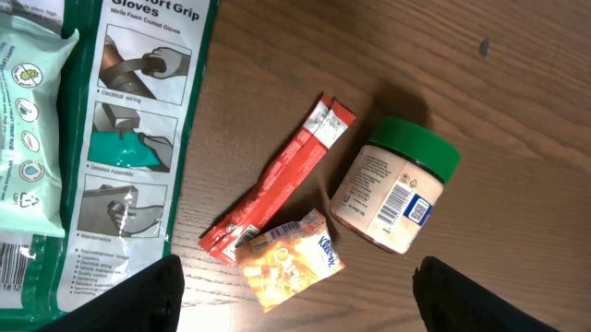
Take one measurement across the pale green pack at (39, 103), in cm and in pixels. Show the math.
Physical size ≈ 12.3 cm
Endpoints: (39, 26), (39, 233)
Size in pixels = 233 − 26 = 207 px
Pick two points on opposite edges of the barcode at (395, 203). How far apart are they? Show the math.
Physical size ≈ 2.6 cm
Endpoints: (385, 222), (404, 188)
Size in pixels = √((404 − 385)² + (222 − 188)²) = 39 px
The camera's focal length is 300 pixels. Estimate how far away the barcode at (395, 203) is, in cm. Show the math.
Distance from the camera = focal length × physical size / size in pixels = 300 × 2.6 / 39 = 20.0 cm
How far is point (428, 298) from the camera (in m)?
0.088
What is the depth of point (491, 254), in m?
0.317
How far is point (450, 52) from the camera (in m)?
0.265
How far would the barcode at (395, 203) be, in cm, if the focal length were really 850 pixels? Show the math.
Distance from the camera = focal length × physical size / size in pixels = 850 × 2.6 / 39 = 56.7 cm
